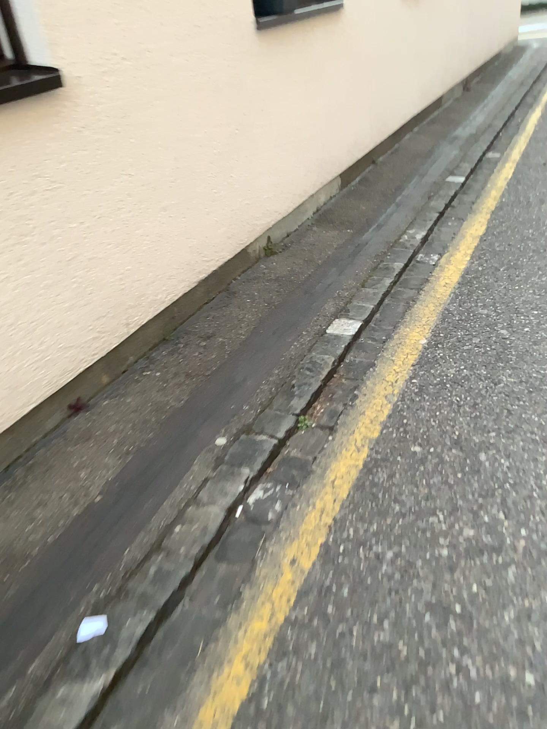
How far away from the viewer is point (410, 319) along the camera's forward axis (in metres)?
2.62

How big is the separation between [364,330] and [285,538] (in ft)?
3.87

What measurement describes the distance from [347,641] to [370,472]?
1.83ft

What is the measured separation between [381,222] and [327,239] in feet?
1.37

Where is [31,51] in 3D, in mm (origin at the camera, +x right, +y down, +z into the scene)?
(-714, -905, 1792)

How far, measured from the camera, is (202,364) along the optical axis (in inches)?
93.2

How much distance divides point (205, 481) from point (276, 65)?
7.50 ft

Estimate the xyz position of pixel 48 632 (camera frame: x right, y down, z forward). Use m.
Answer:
(-0.52, 0.64, 1.40)

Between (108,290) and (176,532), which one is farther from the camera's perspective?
(108,290)

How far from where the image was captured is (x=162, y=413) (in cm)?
210

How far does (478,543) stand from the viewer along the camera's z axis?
1523 mm

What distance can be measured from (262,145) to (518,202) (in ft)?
5.63

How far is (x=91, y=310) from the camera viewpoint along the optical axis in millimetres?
2148

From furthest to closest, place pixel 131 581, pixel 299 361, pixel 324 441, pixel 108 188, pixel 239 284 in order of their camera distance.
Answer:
pixel 239 284 → pixel 299 361 → pixel 108 188 → pixel 324 441 → pixel 131 581

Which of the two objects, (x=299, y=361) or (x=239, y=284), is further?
(x=239, y=284)

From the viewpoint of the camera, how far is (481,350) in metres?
2.32

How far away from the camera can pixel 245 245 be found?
10.2 feet

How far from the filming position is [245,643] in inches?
53.6

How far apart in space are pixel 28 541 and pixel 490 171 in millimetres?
4045

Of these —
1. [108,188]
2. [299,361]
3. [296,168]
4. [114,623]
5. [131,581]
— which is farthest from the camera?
[296,168]

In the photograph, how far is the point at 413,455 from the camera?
185cm

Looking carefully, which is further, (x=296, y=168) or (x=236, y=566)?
(x=296, y=168)

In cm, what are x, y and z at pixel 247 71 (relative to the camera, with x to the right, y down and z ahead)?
(-12, -136, 287)
